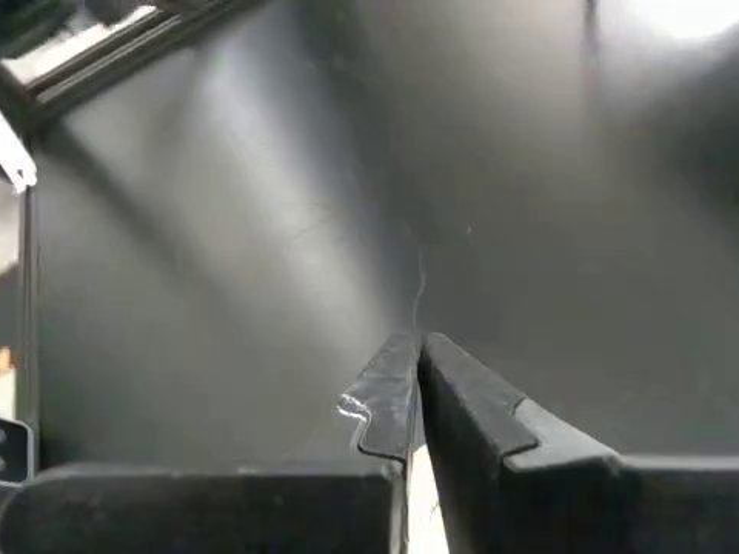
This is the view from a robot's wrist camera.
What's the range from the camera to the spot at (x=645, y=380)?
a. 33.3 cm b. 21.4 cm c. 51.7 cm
b

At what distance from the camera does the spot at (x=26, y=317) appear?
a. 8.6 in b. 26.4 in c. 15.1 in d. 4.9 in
c

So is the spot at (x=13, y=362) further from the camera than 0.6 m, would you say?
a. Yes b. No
b

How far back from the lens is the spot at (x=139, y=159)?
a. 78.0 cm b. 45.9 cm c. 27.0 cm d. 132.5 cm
b

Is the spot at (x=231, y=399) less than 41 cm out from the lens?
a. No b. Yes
b

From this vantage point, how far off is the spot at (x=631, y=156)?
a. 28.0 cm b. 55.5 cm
a

